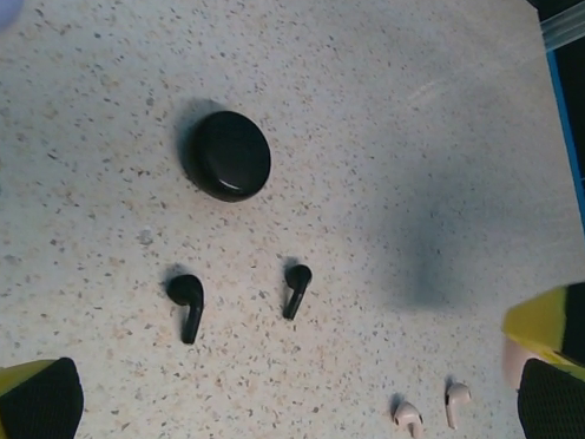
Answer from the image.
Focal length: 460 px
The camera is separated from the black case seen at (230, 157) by 237 mm.
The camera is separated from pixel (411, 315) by 341 mm.
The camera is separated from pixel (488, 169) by 482 mm.
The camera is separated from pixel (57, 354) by 183 mm.
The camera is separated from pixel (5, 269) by 178 mm.
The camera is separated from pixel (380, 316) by 317 mm.
